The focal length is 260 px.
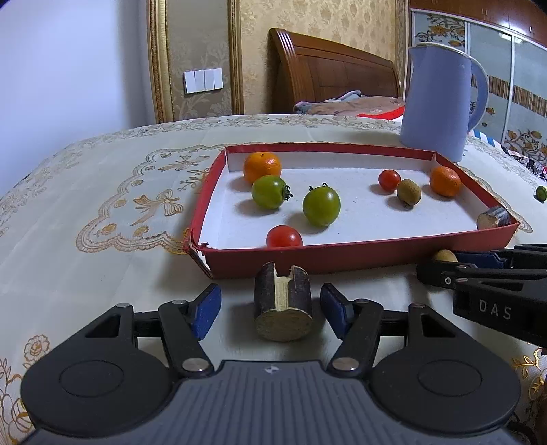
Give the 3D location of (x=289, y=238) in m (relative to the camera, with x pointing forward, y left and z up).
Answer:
(0.184, -0.013, -0.007)

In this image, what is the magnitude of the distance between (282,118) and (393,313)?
0.595m

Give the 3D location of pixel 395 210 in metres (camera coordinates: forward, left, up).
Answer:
(0.252, -0.133, 0.019)

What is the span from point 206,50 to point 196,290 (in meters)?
1.001

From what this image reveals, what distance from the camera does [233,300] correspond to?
6.50 inches

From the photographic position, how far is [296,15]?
1.070 metres

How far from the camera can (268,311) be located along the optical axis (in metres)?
0.121

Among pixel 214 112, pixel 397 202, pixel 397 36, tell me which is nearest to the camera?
pixel 397 202

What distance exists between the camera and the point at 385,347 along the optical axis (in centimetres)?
12.7

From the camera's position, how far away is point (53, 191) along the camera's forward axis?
1.046 feet

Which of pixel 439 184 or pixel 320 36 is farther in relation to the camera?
pixel 320 36

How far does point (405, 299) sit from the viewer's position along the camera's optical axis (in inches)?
6.30

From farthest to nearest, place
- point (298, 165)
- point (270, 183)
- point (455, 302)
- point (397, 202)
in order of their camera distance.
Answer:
point (298, 165) > point (397, 202) > point (270, 183) > point (455, 302)

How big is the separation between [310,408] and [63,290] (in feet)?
0.718

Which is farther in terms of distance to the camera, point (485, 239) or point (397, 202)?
point (397, 202)

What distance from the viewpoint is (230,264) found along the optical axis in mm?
167

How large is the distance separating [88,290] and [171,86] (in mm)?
870

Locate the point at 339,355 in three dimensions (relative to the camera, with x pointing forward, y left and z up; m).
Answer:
(0.064, -0.019, -0.036)

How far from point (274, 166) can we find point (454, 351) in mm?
250

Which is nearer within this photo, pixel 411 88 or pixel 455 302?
pixel 455 302

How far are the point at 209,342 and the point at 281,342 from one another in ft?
0.141

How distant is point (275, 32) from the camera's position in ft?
3.273

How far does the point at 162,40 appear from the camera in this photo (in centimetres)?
65.6
